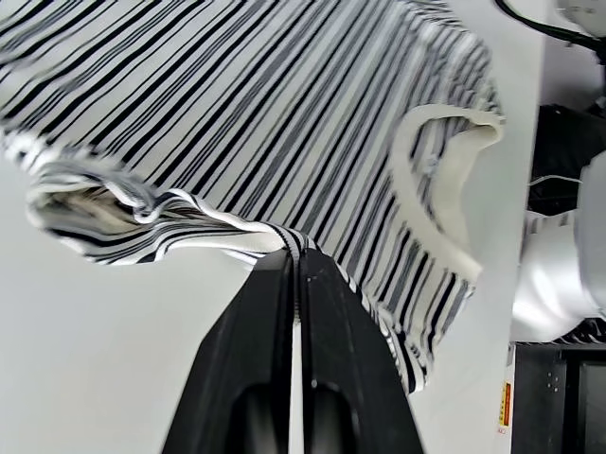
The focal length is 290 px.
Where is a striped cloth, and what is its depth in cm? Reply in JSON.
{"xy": [249, 130], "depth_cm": 18.4}
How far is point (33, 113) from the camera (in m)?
0.14
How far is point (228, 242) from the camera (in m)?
0.12
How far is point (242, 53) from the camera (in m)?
0.20
